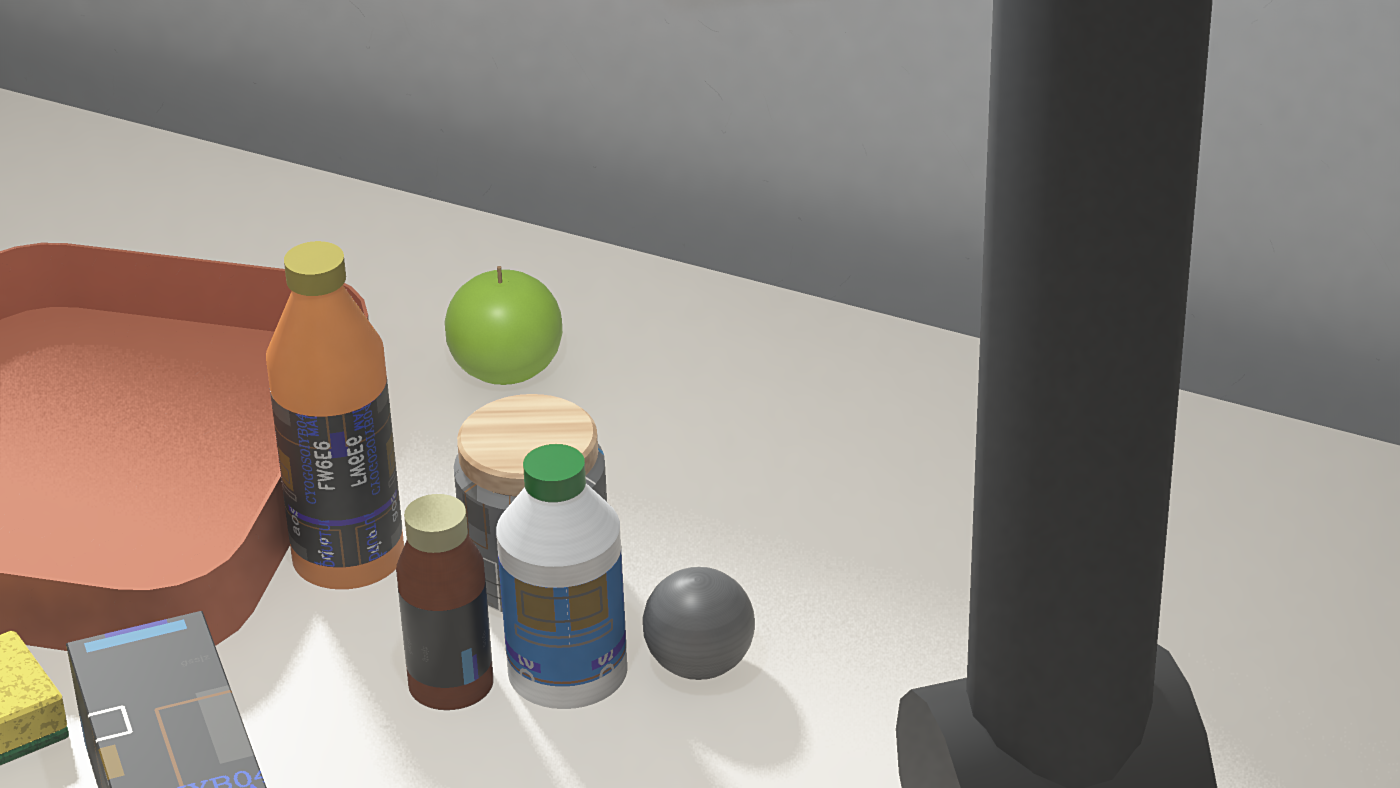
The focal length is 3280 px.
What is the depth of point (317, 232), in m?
2.003
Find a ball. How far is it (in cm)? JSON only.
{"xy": [698, 623], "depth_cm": 162.2}
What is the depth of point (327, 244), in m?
1.646
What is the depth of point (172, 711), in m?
1.551
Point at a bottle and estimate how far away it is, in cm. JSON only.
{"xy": [333, 428], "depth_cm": 166.3}
